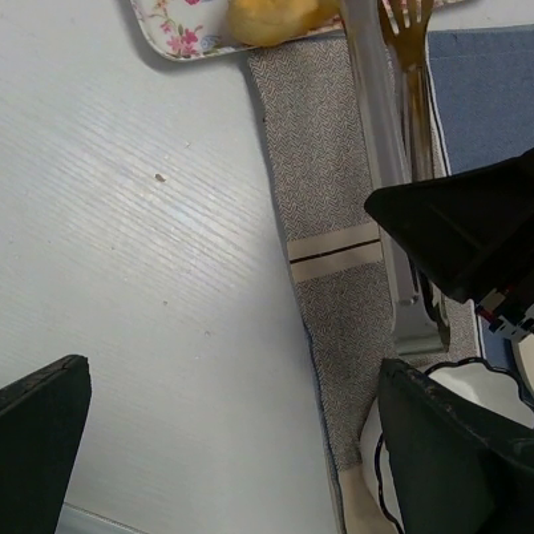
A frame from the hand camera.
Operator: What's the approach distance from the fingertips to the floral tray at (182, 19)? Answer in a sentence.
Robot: In the gripper's forward direction, the gap from the tips to the floral tray measures 0.275 metres.
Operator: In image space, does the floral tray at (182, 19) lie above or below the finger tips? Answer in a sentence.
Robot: The floral tray at (182, 19) appears above the finger tips in the camera image.
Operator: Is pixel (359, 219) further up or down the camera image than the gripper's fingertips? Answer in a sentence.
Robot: In the camera image, pixel (359, 219) appears further up.
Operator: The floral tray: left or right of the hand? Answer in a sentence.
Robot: With respect to the fingers, the floral tray is located on the left.
